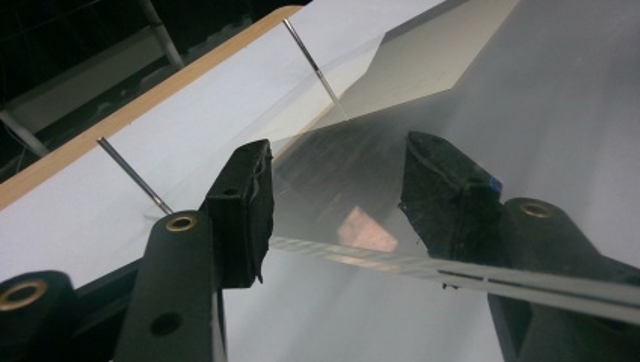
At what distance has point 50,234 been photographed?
0.273 meters

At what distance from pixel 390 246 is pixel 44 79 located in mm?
1979

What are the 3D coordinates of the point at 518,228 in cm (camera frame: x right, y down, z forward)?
(4.1, 1.0, 6.7)

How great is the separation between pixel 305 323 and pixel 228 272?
0.115 m

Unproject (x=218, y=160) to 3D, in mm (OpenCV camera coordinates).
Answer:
(-94, -19, 302)

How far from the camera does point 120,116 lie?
1.458ft

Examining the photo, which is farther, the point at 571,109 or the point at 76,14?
the point at 76,14

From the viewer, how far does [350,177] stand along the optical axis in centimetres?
24.7

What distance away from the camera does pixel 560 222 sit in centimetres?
6.8

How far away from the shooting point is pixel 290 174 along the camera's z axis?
26.7 centimetres

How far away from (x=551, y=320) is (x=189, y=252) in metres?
0.065

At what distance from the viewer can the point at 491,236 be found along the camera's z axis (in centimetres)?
7.3

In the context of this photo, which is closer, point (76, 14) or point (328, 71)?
point (328, 71)

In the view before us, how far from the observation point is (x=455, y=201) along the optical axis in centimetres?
7.5

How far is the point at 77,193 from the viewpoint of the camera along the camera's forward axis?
0.307 m

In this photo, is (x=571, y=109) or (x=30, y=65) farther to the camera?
(x=30, y=65)

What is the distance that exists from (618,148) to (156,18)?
6.255 feet

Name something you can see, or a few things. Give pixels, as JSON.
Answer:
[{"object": "clear plate", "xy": [483, 113]}]
